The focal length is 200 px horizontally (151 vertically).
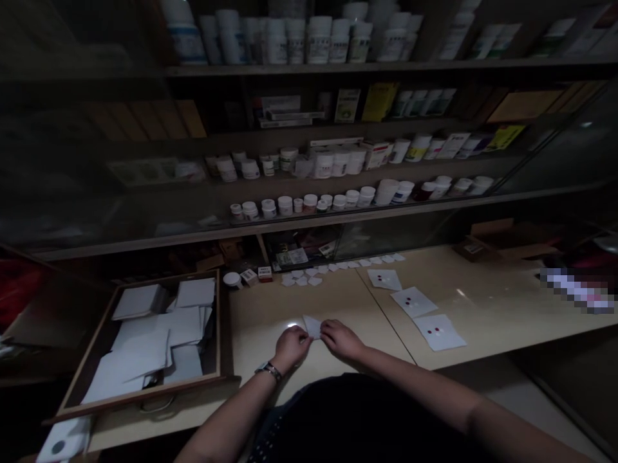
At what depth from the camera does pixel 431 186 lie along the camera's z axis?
1.903 feet

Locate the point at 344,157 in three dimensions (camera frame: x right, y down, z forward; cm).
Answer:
(7.6, -21.5, 45.1)

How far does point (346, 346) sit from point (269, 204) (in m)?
0.485

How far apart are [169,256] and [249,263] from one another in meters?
0.267

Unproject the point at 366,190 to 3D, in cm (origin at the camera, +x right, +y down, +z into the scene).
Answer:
(14.6, -14.0, 54.1)

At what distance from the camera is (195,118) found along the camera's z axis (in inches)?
14.21

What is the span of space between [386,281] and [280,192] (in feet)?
1.773

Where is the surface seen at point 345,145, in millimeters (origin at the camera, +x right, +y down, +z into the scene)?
(83, -267, 481)

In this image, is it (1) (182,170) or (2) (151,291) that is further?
(2) (151,291)

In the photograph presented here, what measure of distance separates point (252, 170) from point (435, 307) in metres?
0.742

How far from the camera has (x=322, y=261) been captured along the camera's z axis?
766mm

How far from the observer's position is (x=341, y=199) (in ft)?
1.788

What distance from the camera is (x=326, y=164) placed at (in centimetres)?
45.0

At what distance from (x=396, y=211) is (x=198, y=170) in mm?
518

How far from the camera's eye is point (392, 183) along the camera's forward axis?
540 millimetres

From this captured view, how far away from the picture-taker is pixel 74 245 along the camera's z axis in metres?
0.557

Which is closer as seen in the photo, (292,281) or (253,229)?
(253,229)

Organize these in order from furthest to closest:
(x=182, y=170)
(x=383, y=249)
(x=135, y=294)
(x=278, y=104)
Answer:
(x=383, y=249)
(x=135, y=294)
(x=278, y=104)
(x=182, y=170)

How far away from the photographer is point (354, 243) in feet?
2.624

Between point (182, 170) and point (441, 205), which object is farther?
point (441, 205)

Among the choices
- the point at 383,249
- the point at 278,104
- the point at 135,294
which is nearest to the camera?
the point at 278,104

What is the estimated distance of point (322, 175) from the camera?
47.1 centimetres

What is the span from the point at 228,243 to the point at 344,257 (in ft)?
1.379
